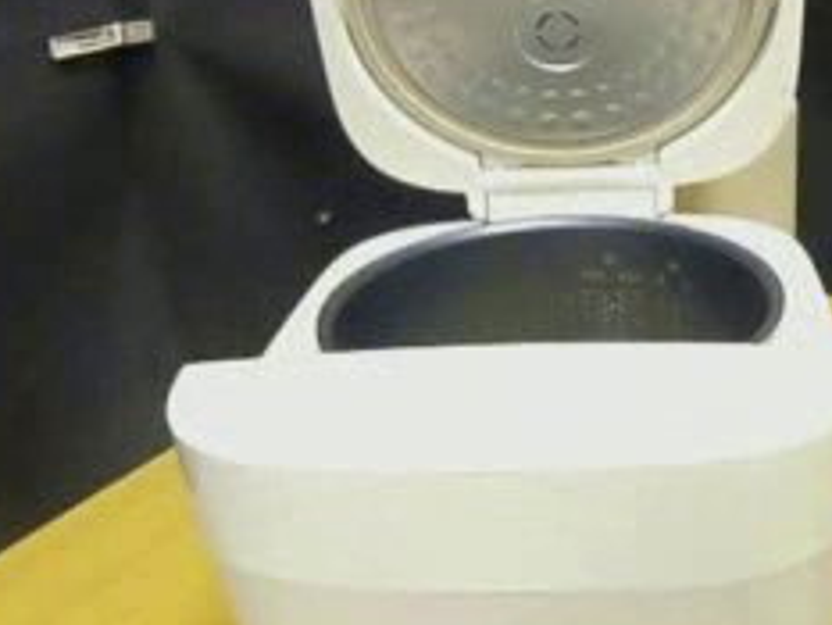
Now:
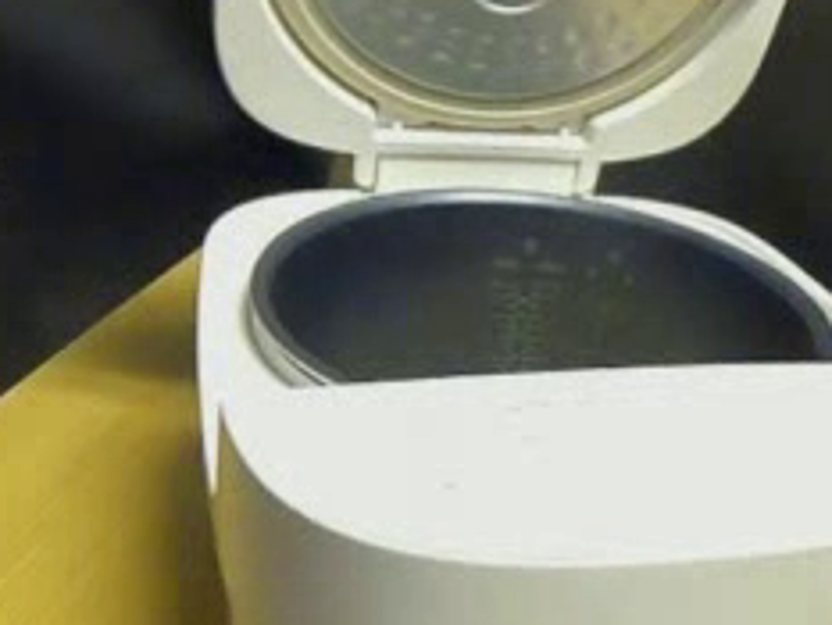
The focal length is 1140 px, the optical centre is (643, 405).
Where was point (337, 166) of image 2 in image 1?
[461, 203]
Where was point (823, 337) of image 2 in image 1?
[778, 321]
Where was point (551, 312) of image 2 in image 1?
[634, 316]
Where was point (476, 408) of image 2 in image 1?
[314, 376]
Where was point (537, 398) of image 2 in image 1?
[355, 369]
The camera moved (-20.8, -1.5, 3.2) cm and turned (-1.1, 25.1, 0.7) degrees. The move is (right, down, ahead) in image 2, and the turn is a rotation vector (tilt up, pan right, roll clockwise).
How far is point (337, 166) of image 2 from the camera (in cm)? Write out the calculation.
Match in image 1: (461, 203)
Lens distortion: too large to triangulate
Estimated depth ≈ 45.1 cm
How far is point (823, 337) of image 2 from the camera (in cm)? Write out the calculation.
Match in image 1: (778, 321)
Lens distortion: too large to triangulate
Estimated depth ≈ 39.5 cm
